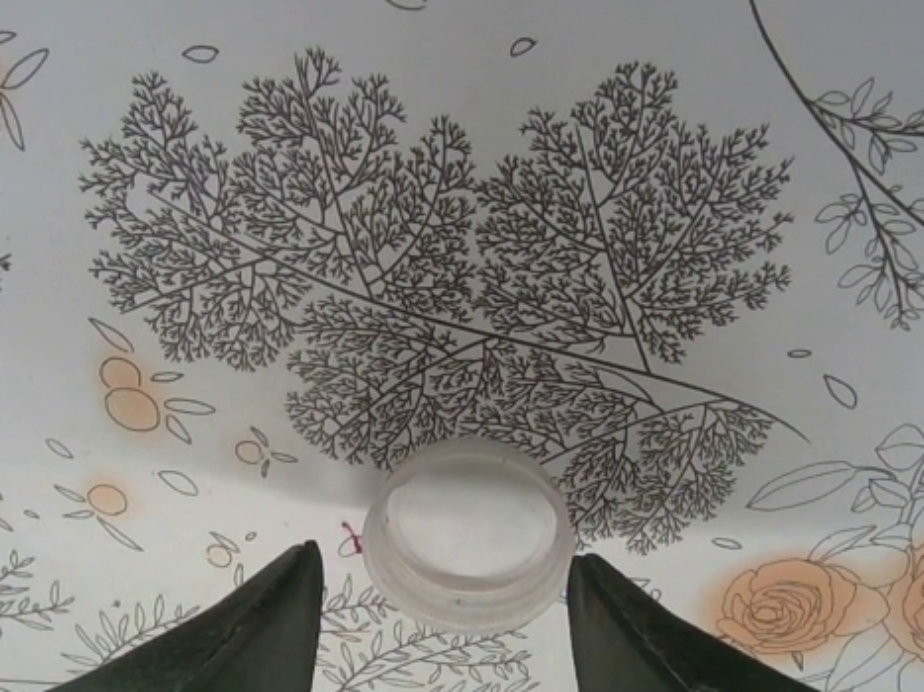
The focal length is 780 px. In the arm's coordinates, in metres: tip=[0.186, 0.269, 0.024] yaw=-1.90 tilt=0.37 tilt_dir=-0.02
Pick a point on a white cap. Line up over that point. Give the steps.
White cap: pixel (469, 532)
Going straight down, the gripper lands at: (451, 530)
Gap right in the image ~ 0.003 m
Gap up in the image ~ 0.000 m
Image right, in the arm's axes = (cos(yaw), sin(yaw)) = (cos(-1.90), sin(-1.90)) = (-0.323, -0.946)
Image up, in the arm's axes = (-sin(yaw), cos(yaw)) = (0.946, -0.323)
Move = gap right * image right + gap up * image up = 0.003 * (-0.323, -0.946) + 0.000 * (0.946, -0.323) = (-0.001, -0.003) m
Goal = tip + move = (0.186, 0.269) + (-0.001, -0.003) = (0.185, 0.266) m
Length of the move = sqrt((-0.001)**2 + (-0.003)**2) = 0.003 m
Lined up before moving (within 0.02 m)? 0.003 < 0.02, so yes
